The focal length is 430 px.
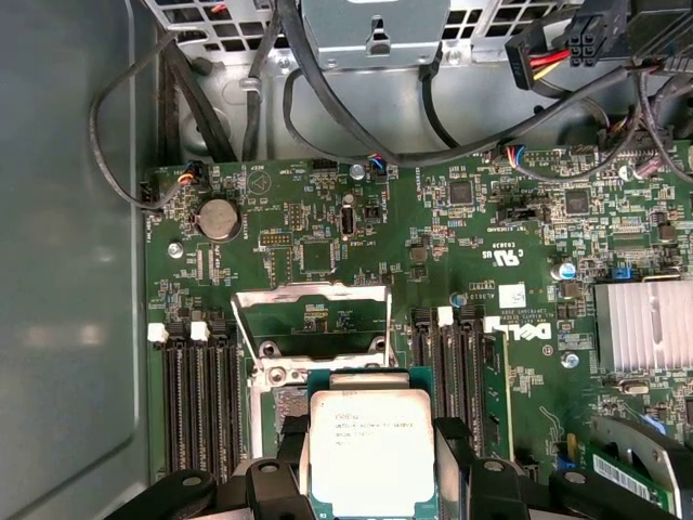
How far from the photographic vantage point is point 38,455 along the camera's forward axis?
0.144 metres

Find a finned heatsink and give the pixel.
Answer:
[644,326]

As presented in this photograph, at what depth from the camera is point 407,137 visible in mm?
233

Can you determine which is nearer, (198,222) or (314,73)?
(314,73)

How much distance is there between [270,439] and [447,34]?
0.741 ft

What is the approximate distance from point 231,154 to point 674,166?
0.226 m

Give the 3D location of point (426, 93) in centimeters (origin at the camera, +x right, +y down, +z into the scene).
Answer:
(4.2, -9.0, 22.4)

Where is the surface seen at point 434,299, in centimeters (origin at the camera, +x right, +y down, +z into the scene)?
(4.4, 1.7, 21.4)

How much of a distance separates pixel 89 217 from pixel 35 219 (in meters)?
0.031

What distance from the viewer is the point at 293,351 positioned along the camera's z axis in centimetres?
21.4

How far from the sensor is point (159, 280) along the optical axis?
21.8cm

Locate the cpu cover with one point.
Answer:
(315, 294)

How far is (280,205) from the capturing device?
8.61 inches

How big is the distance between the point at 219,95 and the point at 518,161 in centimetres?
16.5

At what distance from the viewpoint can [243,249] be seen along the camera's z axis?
0.714 ft

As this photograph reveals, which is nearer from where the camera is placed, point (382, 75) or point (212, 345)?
point (212, 345)

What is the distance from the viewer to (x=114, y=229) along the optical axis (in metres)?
0.198

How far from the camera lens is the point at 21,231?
141 mm

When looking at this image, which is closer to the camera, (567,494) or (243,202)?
(567,494)
